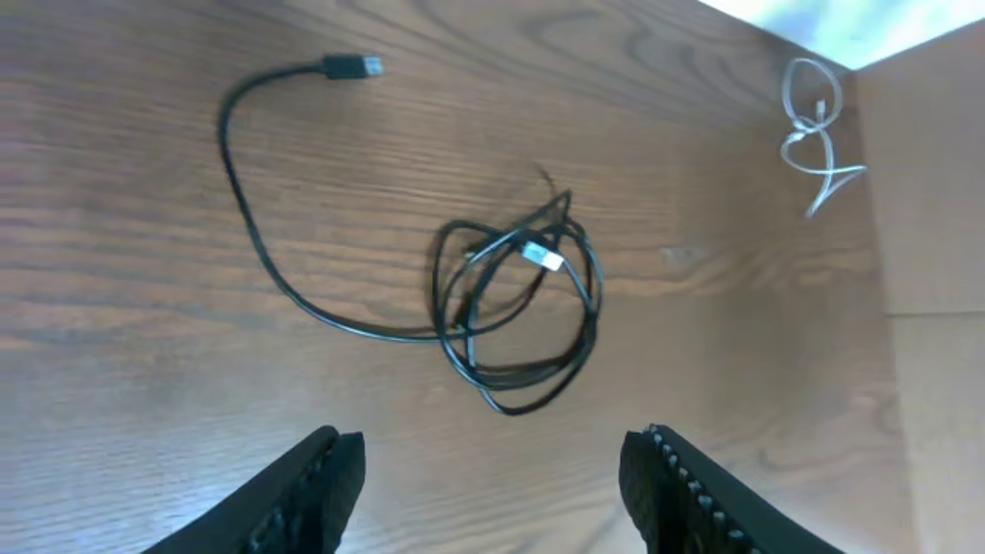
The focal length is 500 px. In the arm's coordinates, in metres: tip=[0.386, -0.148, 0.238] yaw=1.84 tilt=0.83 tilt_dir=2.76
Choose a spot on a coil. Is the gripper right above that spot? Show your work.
Coil: at (516, 300)
Where the gripper would land: (265, 390)
Gap right in the picture ≈ 0.183 m
Gap up in the picture ≈ 0.069 m
Picture right, in the arm's axes = (cos(yaw), sin(yaw)) = (cos(1.84), sin(1.84)) = (-0.266, 0.964)
Picture up, in the arm's axes = (-sin(yaw), cos(yaw)) = (-0.964, -0.266)
Move = gap right × picture right + gap up × picture up = 0.183 × (-0.266, 0.964) + 0.069 × (-0.964, -0.266) = (-0.115, 0.158) m
Target = tip + move = (0.386, -0.148) + (-0.115, 0.158) = (0.271, 0.010) m
Distance to move = √((-0.115)² + 0.158²) = 0.195 m
Lined up (within 0.02 m)? 0.195 ≥ 0.02, so no
